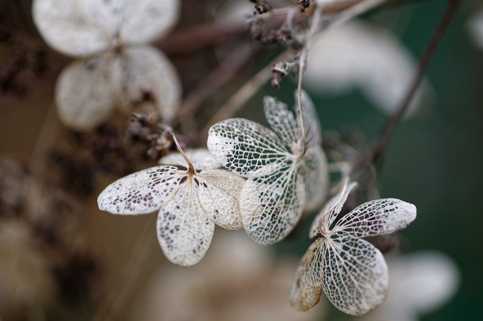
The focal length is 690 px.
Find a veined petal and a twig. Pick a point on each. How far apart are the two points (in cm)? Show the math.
Veined petal: at (184, 227), depth: about 12.8 cm
Twig: at (302, 67), depth: about 13.4 cm
Gap in the image plane: about 3.8 cm
Depth gap = 13.4 - 12.8 = 0.6 cm
Distance = sqrt(gap in the image plane^2 + depth gap^2) = sqrt(3.8^2 + 0.6^2) = 3.8 cm
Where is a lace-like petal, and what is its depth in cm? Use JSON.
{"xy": [141, 190], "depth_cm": 12.9}
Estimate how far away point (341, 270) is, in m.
0.126
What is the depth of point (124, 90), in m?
0.162
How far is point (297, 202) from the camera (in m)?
0.137
